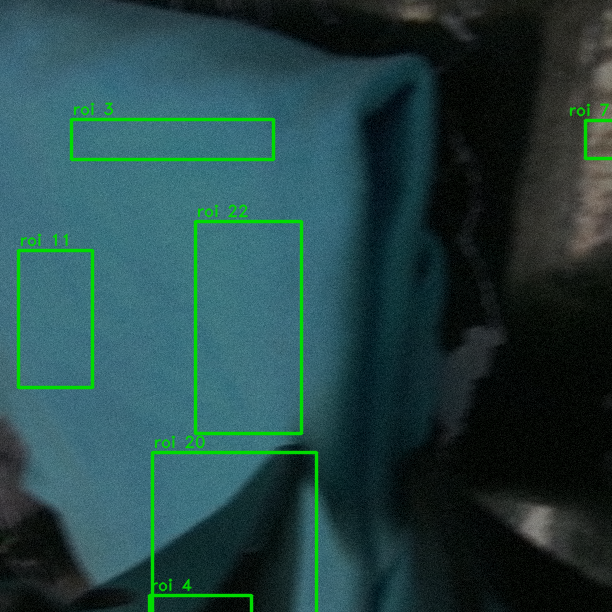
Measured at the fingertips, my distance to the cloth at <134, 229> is 2.7 inches.
